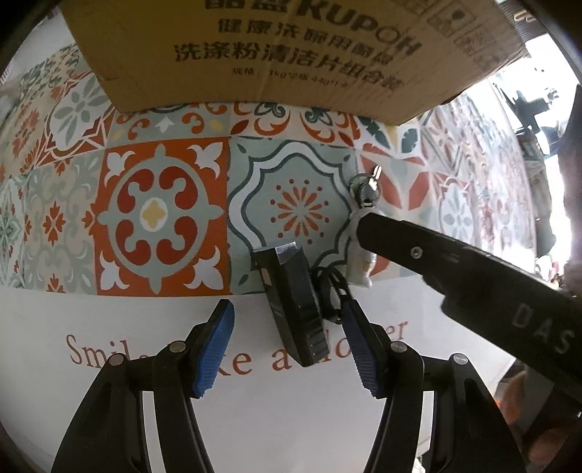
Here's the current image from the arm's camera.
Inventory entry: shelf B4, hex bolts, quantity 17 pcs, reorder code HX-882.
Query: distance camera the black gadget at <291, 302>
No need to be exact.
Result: 11 cm, roughly.
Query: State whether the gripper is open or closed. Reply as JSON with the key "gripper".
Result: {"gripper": "open"}
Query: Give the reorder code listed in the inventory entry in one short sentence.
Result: The reorder code is HX-882.
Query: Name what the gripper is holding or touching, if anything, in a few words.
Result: a small dark rectangular object
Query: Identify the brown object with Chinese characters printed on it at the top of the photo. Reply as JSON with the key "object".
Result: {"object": "cardboard box"}
